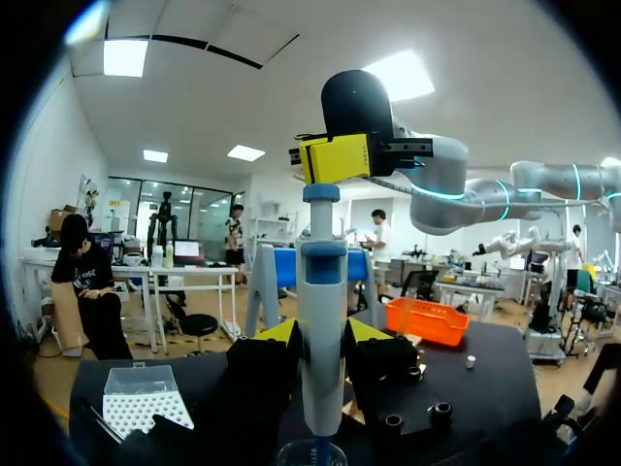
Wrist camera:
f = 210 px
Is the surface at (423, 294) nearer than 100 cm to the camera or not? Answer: no
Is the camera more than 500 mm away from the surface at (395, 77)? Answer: yes
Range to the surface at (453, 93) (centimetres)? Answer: 135.3 cm
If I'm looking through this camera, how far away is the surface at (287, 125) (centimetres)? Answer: 256.7 cm
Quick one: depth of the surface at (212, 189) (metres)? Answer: 5.171 m
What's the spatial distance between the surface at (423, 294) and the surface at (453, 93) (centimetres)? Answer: 239.8 cm
